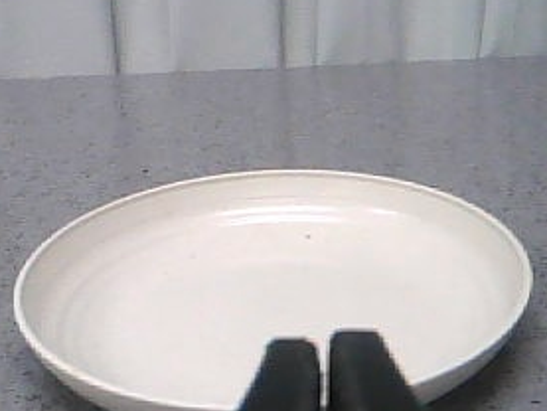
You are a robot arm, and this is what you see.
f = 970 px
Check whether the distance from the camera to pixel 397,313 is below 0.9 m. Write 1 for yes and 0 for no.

1

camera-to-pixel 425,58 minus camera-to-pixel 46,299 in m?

around 0.399 m

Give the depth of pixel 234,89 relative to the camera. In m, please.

around 0.723 m

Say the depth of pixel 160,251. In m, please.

around 0.439 m

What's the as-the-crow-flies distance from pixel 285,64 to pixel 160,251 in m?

around 0.377 m

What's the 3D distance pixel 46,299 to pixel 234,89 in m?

around 0.360 m

